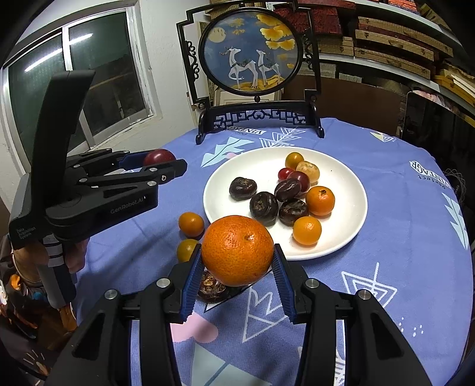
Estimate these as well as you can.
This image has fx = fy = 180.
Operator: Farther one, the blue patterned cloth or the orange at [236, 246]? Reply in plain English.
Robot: The blue patterned cloth is more distant.
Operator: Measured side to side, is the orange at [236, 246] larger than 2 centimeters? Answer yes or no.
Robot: yes
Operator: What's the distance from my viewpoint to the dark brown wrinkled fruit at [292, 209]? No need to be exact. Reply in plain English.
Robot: It's about 23 centimeters away.
